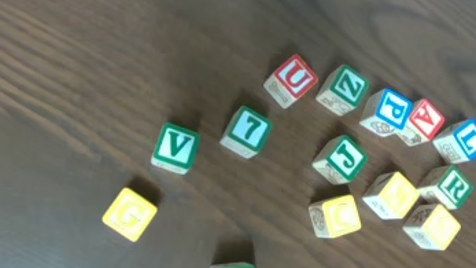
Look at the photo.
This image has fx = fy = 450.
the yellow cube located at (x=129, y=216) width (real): 3.0 centimeters
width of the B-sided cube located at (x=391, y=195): 4.0 centimeters
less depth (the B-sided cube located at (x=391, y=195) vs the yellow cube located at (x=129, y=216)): the yellow cube
